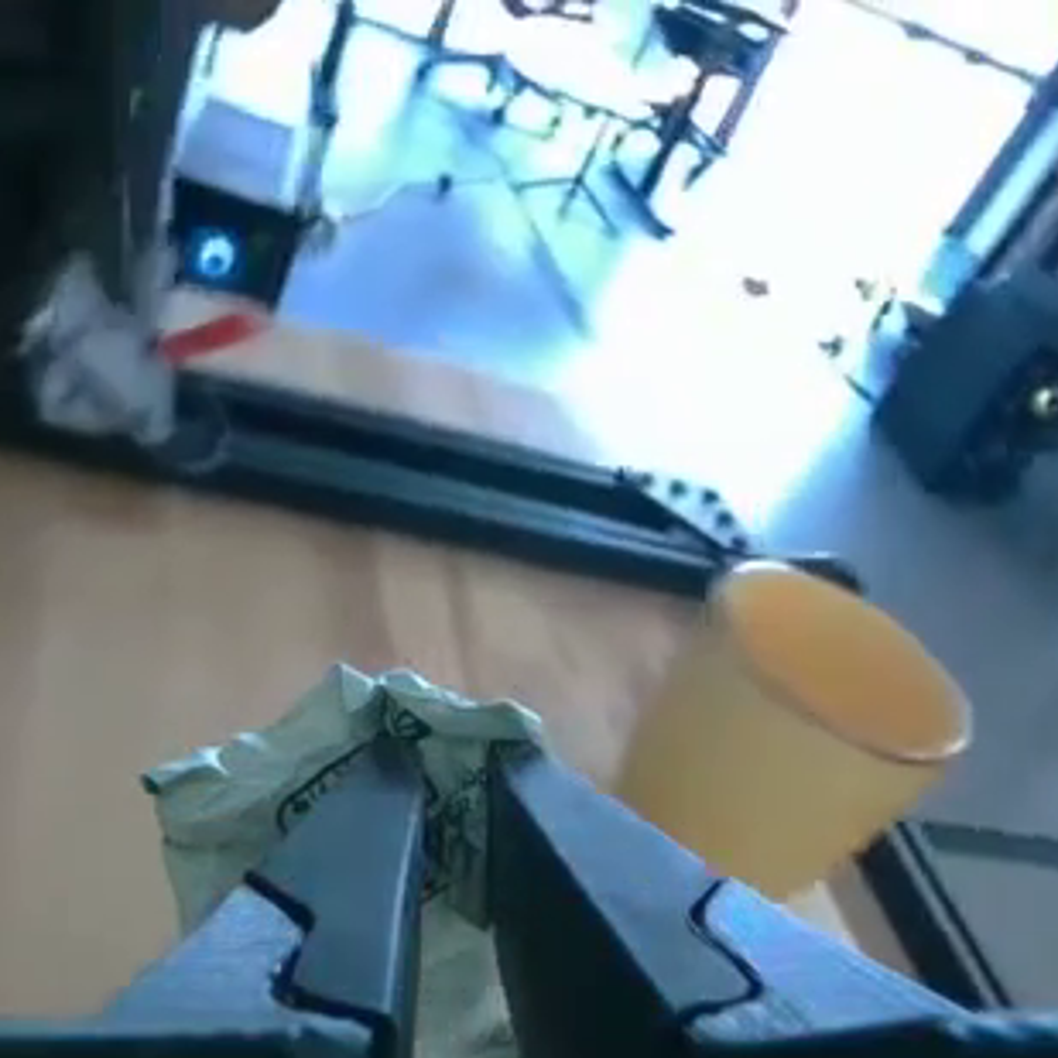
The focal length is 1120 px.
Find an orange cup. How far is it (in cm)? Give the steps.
Pixel: (809, 717)
Edges: (681, 654), (900, 813)
Span in the image = √((900 - 681)² + (813 - 654)²) = 271 px
Physical span ≈ 7.7 cm
Distance from the camera = focal length × physical span / span in the image = 1120 × 7.7 / 271 = 31.8 cm
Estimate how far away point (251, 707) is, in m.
0.385
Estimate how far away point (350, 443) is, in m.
0.515
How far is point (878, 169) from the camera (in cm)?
409.6
